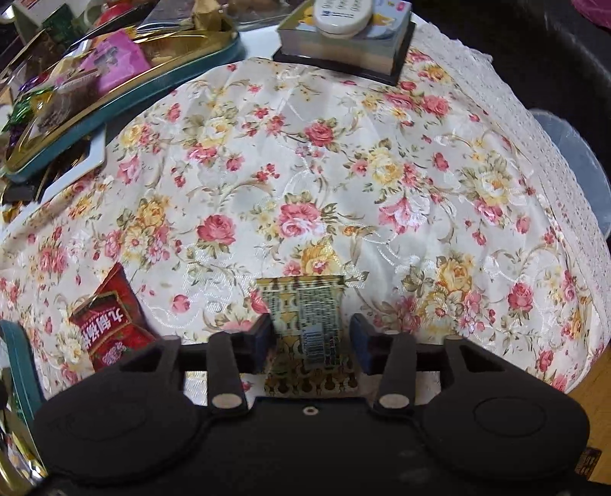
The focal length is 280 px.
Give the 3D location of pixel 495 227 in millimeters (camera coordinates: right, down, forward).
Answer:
(138, -17, 185)

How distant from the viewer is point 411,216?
18.8 cm

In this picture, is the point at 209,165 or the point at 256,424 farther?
the point at 209,165

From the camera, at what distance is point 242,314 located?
17.6 cm

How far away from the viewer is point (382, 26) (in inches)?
7.96

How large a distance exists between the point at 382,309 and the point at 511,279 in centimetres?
10.5

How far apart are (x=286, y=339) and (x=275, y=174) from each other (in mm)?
124

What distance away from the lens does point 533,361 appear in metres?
0.153

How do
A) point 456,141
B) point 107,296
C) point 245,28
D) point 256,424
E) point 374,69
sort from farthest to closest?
point 245,28 → point 374,69 → point 456,141 → point 107,296 → point 256,424

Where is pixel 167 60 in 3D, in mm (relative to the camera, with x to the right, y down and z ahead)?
(-147, -193, 213)

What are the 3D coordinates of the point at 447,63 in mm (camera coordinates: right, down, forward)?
(145, -202, 234)

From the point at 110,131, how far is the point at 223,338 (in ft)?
0.870

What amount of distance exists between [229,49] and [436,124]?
21.1cm

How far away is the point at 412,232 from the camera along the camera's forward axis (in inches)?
7.33

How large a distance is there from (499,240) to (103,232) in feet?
1.057

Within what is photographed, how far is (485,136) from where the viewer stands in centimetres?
19.6

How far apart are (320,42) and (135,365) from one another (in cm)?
28.0

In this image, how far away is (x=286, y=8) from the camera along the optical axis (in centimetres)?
25.9

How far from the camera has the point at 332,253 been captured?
0.606 feet

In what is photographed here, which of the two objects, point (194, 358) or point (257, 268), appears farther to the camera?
point (257, 268)

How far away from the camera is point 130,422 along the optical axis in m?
0.041

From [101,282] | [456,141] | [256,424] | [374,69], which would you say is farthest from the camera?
[374,69]

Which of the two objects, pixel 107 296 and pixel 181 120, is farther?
pixel 181 120
